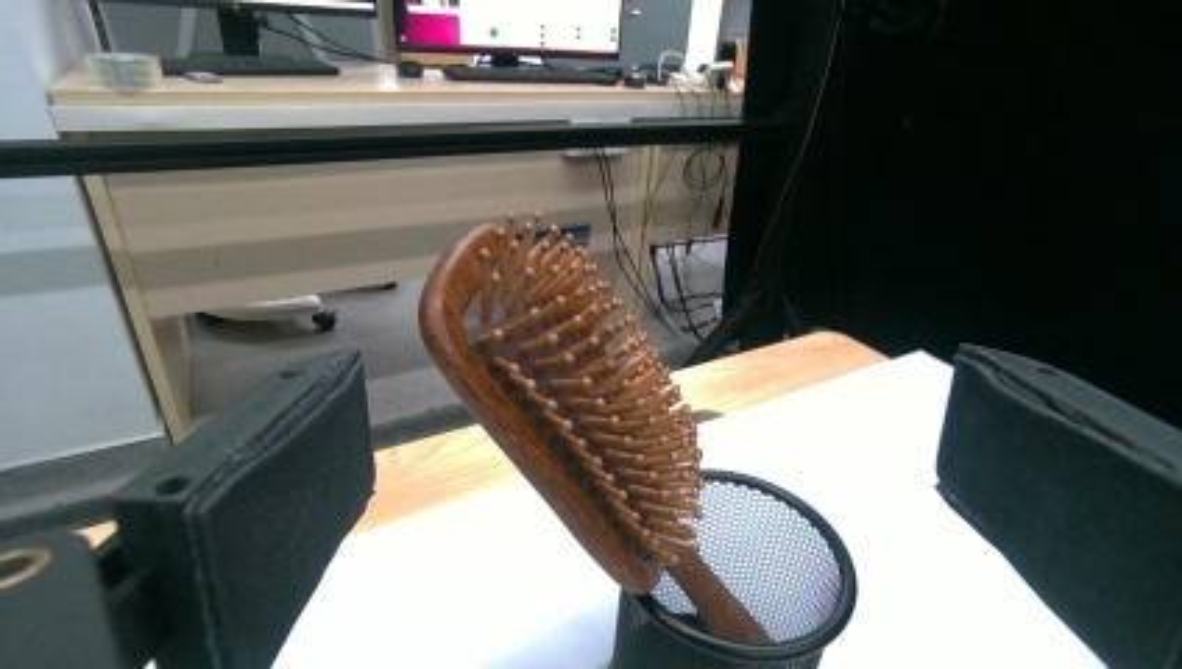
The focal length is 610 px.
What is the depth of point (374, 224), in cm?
131.7
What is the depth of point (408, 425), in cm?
144.8
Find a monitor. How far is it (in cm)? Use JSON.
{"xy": [497, 32], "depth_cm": 156.4}
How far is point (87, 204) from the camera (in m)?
1.031
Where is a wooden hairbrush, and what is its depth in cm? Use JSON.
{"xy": [556, 374], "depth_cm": 17.3}
